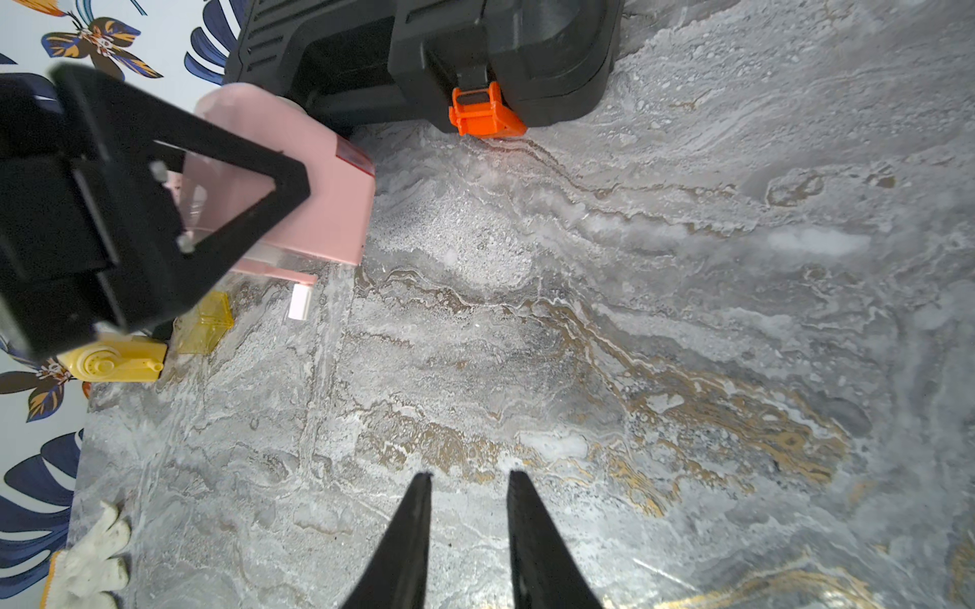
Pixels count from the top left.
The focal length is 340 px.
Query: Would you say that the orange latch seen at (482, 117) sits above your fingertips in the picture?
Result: yes
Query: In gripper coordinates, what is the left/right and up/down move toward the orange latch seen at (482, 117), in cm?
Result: right by 0.4 centimetres, up by 8.7 centimetres
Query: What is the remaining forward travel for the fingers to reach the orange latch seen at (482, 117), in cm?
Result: 18.0 centimetres
